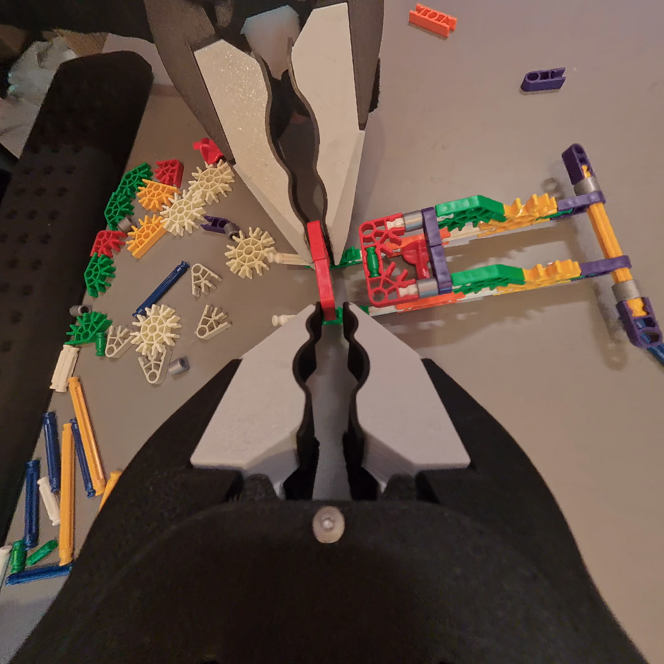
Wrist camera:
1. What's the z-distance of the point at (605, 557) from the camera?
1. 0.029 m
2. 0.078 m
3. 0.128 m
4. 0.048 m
3.
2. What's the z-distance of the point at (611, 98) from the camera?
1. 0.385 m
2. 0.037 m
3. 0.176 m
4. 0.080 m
3.
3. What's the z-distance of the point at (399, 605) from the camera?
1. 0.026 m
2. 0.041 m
2.
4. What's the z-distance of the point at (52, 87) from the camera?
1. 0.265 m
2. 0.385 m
1.
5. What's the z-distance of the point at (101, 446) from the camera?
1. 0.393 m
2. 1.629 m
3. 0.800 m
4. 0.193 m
4.
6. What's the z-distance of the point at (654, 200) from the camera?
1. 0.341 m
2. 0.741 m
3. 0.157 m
3.
